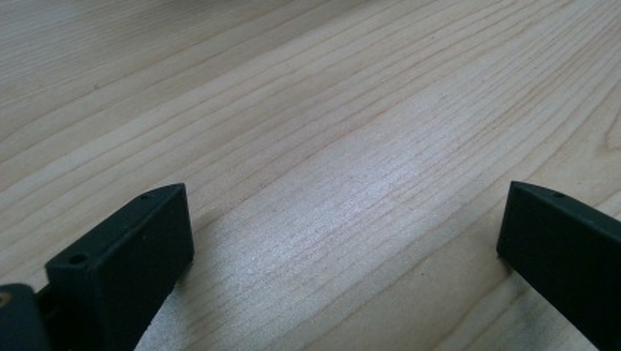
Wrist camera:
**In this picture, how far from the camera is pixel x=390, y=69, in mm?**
165 millimeters

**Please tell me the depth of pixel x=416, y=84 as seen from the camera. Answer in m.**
0.160 meters

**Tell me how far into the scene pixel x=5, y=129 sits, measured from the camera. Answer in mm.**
150 millimeters

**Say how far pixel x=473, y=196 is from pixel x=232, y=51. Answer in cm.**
14.0 centimeters

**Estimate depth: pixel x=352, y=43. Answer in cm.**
17.5 centimeters

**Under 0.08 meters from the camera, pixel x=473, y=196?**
nope

